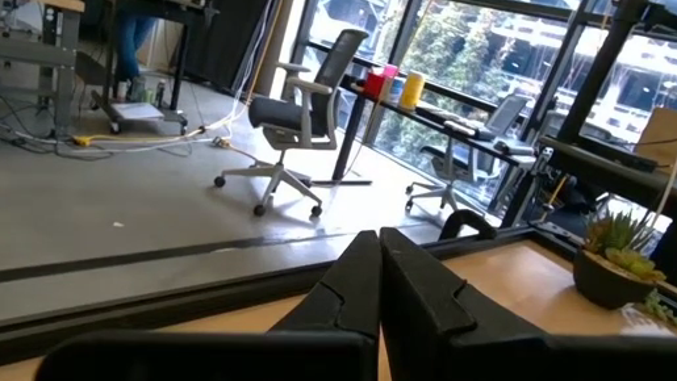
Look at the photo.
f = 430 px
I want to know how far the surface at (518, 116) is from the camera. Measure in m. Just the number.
3.288

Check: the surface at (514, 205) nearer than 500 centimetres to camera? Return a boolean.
True

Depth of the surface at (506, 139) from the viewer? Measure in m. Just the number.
2.255

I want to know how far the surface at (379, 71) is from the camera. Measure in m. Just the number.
2.490

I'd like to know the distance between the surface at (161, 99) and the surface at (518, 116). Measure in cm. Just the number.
276.2

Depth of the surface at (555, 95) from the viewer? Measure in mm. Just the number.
3156

